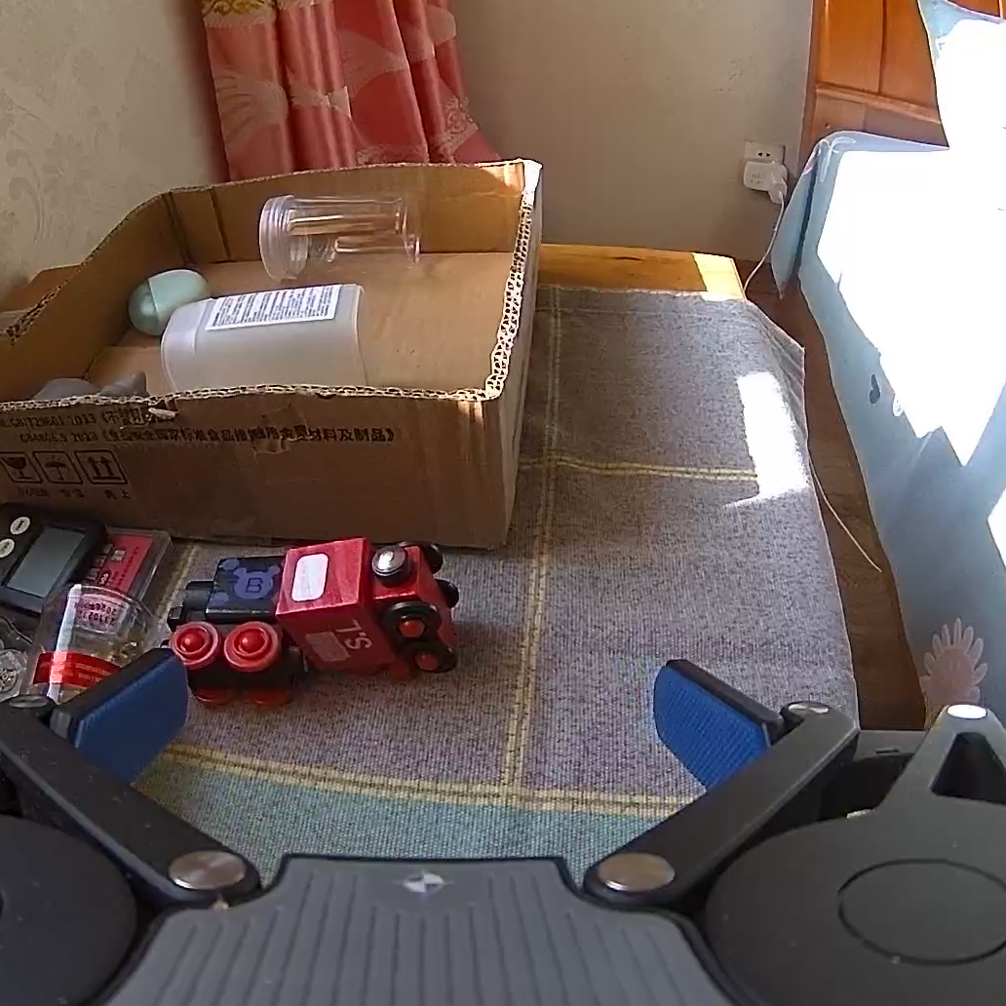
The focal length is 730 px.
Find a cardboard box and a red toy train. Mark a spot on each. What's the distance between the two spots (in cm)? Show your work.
Cardboard box: pixel (411, 459), depth: about 25.4 cm
Red toy train: pixel (352, 604), depth: about 21.8 cm
Gap across the image: about 4.9 cm
Depth gap = 25.4 - 21.8 = 3.6 cm
Total distance = sqrt(gap across the image^2 + depth gap^2) = sqrt(4.9^2 + 3.6^2) = 6.1 cm
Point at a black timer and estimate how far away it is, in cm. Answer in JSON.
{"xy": [27, 552], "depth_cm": 29.0}
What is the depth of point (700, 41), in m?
1.126
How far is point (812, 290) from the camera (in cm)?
108.9
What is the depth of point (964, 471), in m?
0.602
